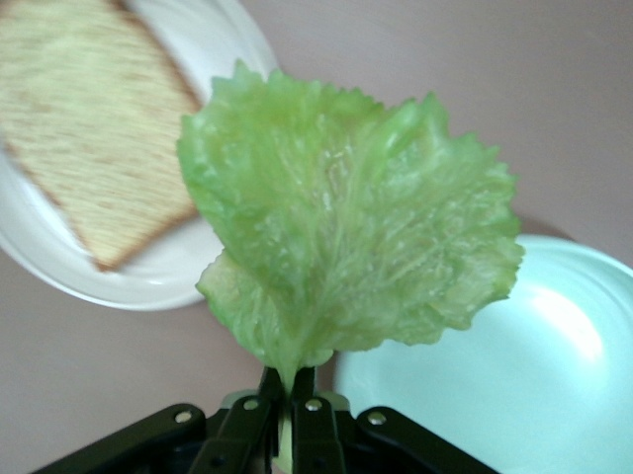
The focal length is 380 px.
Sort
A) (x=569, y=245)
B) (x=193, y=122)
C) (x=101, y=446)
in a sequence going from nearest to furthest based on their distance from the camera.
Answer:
(x=101, y=446) → (x=193, y=122) → (x=569, y=245)

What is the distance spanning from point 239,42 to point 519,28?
14.8 centimetres

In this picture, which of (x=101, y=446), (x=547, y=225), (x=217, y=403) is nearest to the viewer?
(x=101, y=446)

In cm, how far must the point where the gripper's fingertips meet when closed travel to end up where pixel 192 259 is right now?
10.8

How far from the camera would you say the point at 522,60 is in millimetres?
203

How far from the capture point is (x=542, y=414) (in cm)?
24.4

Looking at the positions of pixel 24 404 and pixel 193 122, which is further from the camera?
pixel 24 404

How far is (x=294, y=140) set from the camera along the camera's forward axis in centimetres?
11.4

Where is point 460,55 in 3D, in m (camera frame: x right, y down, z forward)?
(0.076, -0.099, 0.205)

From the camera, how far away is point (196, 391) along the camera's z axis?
275 millimetres

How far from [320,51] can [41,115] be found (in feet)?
0.500

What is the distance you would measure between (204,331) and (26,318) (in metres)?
0.134

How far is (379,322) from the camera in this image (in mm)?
126

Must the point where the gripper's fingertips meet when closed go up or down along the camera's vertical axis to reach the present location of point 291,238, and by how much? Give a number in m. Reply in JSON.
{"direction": "up", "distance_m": 0.060}

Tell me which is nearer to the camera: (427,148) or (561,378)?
(427,148)

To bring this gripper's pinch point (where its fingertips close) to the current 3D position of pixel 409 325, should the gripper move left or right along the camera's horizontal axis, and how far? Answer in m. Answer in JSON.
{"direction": "right", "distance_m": 0.041}

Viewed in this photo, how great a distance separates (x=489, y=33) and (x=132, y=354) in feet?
0.998

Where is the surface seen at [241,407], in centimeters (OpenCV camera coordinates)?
(-2.4, 5.2, 11.6)

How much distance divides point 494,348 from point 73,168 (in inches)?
10.52

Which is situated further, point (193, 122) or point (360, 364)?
point (360, 364)

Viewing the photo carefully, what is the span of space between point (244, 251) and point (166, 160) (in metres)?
0.115

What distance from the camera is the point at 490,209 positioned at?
122 millimetres

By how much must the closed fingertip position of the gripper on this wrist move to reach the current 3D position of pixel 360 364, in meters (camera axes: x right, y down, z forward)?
(0.036, 0.018, 0.072)

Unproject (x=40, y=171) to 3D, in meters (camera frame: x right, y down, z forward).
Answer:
(-0.154, -0.037, 0.209)

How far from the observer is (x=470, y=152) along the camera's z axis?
0.113 meters

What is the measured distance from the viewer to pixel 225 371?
26.8 cm

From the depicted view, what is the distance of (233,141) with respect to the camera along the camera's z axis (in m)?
0.116
